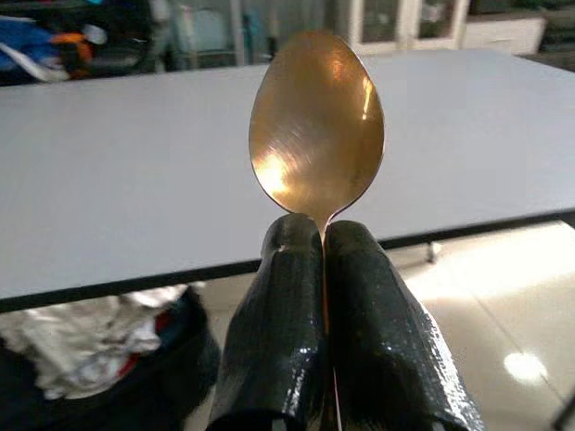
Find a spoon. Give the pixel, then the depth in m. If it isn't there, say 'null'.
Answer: (316,130), 0.119m
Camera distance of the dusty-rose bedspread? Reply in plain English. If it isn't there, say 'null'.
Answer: null
